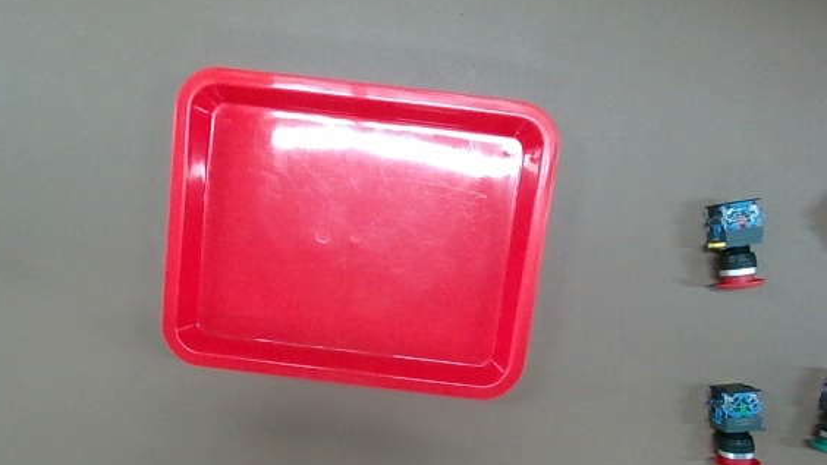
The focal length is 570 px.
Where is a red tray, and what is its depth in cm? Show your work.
Pixel: (359, 225)
Opposite edges: (170, 211), (540, 254)
Size in the image = sqrt((540 - 170)^2 + (254 - 211)^2) = 372 px
True size: about 33.0 cm
Distance from the camera = focal length * true size / size in the image = 570 * 33.0 / 372 = 50.6 cm
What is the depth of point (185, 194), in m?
0.504
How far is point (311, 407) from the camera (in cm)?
55.9
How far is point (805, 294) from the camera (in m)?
0.530
